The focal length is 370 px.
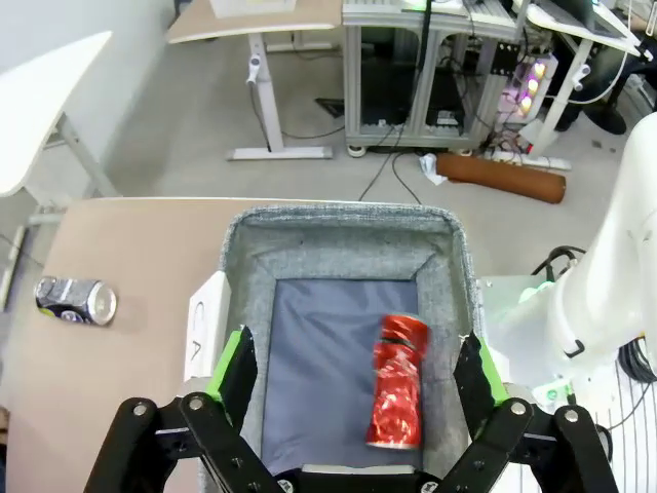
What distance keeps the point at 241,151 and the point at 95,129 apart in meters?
0.850

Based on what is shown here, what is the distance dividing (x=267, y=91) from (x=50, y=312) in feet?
3.697

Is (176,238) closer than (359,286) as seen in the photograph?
No

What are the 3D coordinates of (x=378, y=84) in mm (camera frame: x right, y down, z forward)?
(212, -713, 1474)

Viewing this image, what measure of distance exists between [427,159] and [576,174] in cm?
81.5

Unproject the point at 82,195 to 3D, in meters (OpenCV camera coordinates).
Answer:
(-1.232, -0.282, 1.572)

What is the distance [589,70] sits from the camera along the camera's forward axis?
1.096 m

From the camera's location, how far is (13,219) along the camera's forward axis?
1426 mm

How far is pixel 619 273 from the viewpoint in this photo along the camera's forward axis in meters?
0.265

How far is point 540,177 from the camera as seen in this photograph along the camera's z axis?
1.448 meters

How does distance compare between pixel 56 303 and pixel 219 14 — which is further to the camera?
pixel 219 14

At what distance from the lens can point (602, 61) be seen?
1139 mm

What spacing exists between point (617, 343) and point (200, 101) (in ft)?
6.805

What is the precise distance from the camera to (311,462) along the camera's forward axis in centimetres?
32.5

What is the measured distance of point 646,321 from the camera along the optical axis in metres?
0.227

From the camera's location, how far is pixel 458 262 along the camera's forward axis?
337 millimetres

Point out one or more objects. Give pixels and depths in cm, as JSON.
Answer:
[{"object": "black can", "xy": [74, 300], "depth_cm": 37.5}, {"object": "red can", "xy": [397, 394], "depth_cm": 31.5}, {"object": "basket", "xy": [340, 216], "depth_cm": 36.0}]

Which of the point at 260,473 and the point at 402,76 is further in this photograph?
the point at 402,76
